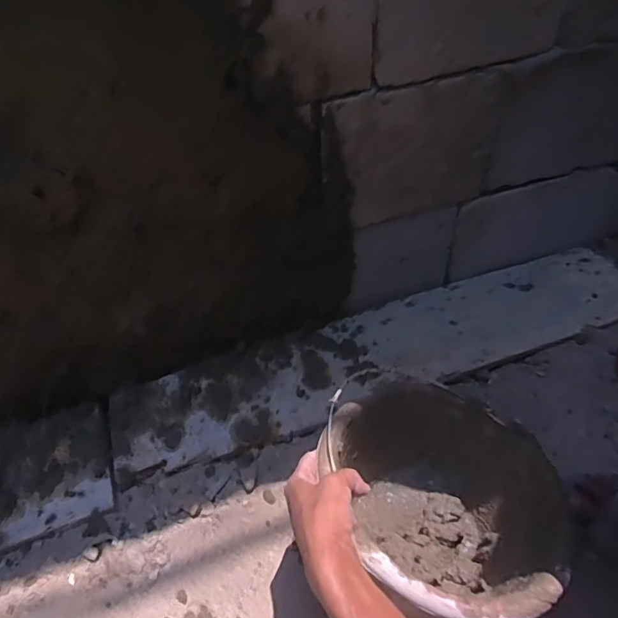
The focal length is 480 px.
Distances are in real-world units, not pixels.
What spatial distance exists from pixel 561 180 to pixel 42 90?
0.760 m

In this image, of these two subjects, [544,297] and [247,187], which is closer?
[247,187]

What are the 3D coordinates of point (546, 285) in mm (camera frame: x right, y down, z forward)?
(418, -41, 871)

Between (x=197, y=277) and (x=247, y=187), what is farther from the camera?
(x=197, y=277)

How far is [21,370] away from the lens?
67.5 cm

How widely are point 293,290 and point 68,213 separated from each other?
0.344m

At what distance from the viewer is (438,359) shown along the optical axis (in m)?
0.786

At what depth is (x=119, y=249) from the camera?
23.64 inches

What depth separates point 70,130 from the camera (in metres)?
0.488

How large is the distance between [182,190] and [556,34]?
20.15 inches

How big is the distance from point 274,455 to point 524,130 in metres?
0.606

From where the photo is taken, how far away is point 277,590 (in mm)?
575

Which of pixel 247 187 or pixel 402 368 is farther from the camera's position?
pixel 402 368

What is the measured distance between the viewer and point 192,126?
53.2 centimetres

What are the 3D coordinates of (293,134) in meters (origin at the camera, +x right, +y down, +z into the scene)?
(-0.019, -0.212, 0.587)

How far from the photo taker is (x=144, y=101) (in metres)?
0.497

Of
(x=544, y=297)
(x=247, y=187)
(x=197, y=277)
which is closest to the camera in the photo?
(x=247, y=187)

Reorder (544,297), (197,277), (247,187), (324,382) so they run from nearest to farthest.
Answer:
(247,187) < (197,277) < (324,382) < (544,297)

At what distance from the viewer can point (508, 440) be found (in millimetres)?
569

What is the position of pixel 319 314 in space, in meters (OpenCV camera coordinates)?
(0.017, 0.009, 0.820)

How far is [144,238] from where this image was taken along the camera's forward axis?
0.600 meters

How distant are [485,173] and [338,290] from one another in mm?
291

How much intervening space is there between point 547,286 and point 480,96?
373 millimetres
